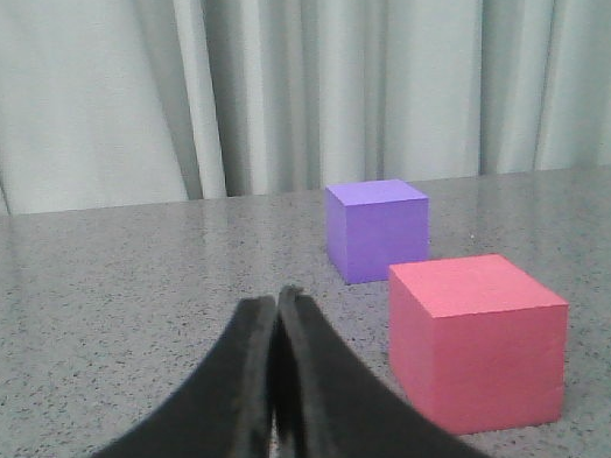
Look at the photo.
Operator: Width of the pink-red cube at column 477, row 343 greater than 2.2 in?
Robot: Yes
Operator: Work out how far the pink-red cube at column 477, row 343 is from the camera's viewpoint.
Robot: 242 mm
